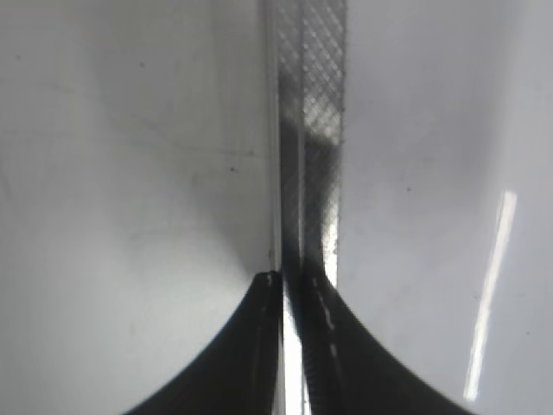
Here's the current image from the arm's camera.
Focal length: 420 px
Question: How far are the spot at (x=371, y=390) and the grey frame strip at (x=314, y=130) from each other (centimeters)? Round it. Answer in JSON.
Answer: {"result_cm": 6}

Question: Could you estimate how far the grey frame strip at (x=314, y=130) is from the camera (centimeters)? Round it. Answer in JSON.
Answer: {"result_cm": 10}

Question: Given the spot at (x=295, y=118) and the spot at (x=441, y=295), return the one closer to the camera. Answer in JSON.
Answer: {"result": "spot at (x=295, y=118)"}

